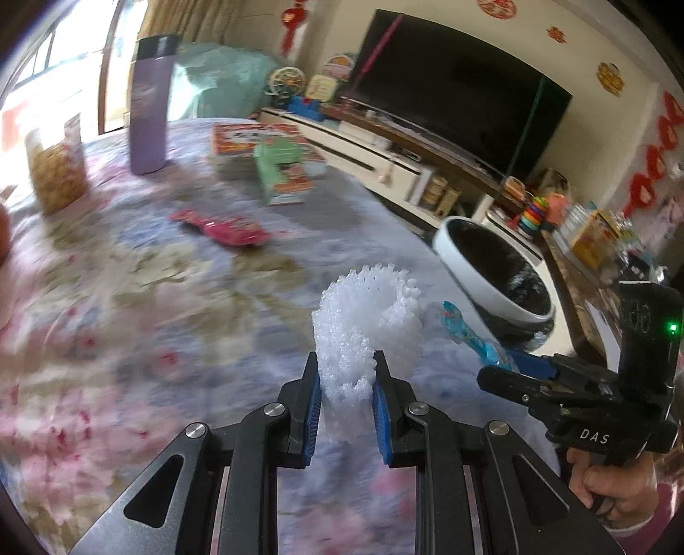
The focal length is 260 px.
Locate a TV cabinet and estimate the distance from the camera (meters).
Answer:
(385, 158), 1.225 meters

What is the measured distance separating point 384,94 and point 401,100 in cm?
11.1

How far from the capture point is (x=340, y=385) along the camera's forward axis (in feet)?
0.302

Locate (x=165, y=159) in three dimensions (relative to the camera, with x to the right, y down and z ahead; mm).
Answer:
(-253, -190, 272)

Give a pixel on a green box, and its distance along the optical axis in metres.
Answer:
(278,171), 0.261 metres

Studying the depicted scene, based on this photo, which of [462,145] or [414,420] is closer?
[414,420]

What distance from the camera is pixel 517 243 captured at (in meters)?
1.117

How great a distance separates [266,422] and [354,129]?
1501 mm

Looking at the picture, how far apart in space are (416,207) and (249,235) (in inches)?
49.29

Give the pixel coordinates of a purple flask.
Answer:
(150, 107)

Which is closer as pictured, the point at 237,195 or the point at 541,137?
the point at 237,195

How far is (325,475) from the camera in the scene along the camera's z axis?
0.120 m

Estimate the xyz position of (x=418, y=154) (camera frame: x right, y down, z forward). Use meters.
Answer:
(0.369, -0.703, 1.164)

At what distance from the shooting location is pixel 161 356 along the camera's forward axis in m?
0.132

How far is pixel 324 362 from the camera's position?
99 millimetres

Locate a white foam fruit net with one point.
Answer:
(368, 325)

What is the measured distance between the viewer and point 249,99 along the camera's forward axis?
1.231 metres

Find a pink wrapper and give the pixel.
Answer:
(227, 226)

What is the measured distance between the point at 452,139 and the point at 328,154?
700 mm

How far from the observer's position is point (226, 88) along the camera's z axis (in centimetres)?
107.4

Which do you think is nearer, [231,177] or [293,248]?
[293,248]

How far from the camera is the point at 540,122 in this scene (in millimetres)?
821
